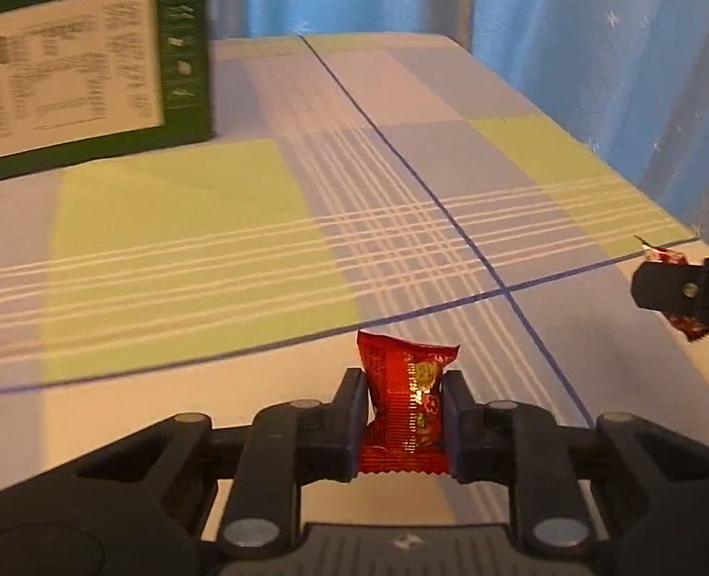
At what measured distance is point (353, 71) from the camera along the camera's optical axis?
0.446 m

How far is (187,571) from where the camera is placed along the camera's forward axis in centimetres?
5.5

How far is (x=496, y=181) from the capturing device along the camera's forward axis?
328 mm

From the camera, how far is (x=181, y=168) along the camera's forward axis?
12.38 inches

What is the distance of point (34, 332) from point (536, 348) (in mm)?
234

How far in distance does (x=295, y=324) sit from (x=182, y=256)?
0.073 m

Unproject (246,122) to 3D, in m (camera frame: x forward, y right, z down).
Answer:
(0.364, -0.079, -0.118)

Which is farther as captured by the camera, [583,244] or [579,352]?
[583,244]

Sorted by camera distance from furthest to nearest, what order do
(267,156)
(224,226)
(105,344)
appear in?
1. (267,156)
2. (224,226)
3. (105,344)

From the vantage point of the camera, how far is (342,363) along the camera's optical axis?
0.221 metres

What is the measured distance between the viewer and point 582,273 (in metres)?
0.269

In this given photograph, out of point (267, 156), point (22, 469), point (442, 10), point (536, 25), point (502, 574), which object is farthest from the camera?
point (536, 25)

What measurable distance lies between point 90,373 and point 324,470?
0.503 feet

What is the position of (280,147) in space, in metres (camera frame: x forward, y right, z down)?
(0.340, -0.050, -0.092)

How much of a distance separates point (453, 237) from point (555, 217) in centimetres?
7.4

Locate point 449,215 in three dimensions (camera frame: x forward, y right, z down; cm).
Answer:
(29.7, 5.4, -4.2)

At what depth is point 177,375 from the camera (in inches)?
8.26

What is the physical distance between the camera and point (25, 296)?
0.230m

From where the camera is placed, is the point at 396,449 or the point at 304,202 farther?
the point at 304,202

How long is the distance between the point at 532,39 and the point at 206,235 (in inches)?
22.96

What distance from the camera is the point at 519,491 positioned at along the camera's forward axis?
7.1cm

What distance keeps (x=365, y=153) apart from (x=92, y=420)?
0.235 m

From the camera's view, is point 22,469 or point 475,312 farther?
point 475,312
